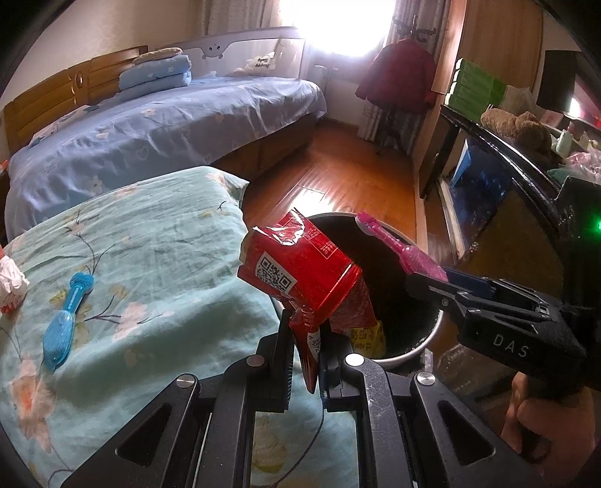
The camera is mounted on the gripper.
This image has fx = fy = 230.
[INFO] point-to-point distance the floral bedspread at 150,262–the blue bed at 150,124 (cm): 49.2
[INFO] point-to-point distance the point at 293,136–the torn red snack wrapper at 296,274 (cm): 139.6
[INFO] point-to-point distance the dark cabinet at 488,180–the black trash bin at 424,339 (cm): 60.0
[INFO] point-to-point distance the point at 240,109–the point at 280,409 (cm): 89.3
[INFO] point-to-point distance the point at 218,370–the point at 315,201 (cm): 107.6
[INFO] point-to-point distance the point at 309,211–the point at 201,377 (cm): 99.8
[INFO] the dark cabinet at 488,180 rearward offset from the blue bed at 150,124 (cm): 6.9
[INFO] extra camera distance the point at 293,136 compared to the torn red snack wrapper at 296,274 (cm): 118.2
